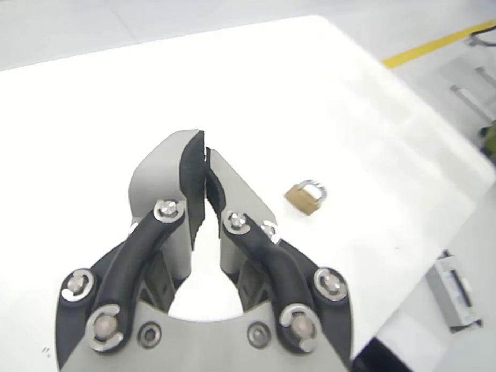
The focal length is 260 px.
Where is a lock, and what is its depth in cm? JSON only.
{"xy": [306, 197], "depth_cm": 35.2}
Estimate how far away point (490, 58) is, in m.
2.55
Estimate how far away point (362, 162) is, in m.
0.45
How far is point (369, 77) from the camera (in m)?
0.60
